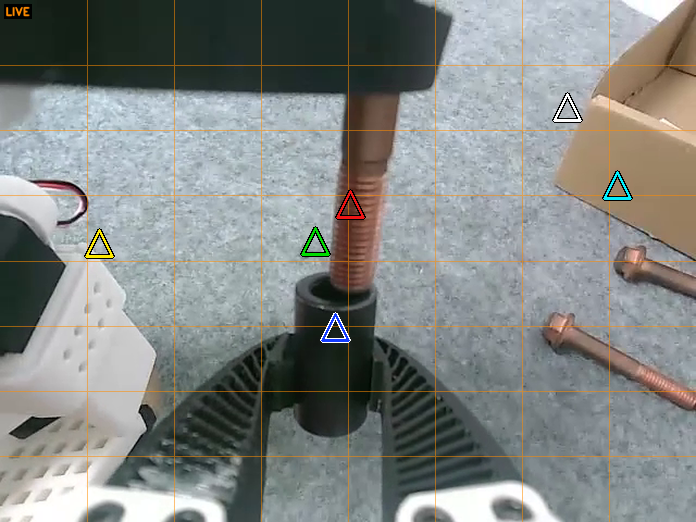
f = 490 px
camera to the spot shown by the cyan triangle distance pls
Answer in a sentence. Relative to the camera, the spot shown by the cyan triangle sits at a depth of 11.4 inches.
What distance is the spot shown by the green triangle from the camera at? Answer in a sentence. From the viewpoint of this photo, the spot shown by the green triangle is 11.7 inches away.
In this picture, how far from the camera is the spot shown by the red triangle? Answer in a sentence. By my estimate, the spot shown by the red triangle is 4.2 inches from the camera.
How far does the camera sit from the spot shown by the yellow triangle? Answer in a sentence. By my estimate, the spot shown by the yellow triangle is 11.6 inches from the camera.
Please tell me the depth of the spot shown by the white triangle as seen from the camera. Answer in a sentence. The distance from the camera to the spot shown by the white triangle is 14.6 inches.
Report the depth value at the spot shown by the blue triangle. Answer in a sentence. The spot shown by the blue triangle is at a depth of 4.4 inches.
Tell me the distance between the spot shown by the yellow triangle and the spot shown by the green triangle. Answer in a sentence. The real-world distance between the spot shown by the yellow triangle and the spot shown by the green triangle is approximately 5.1 inches.
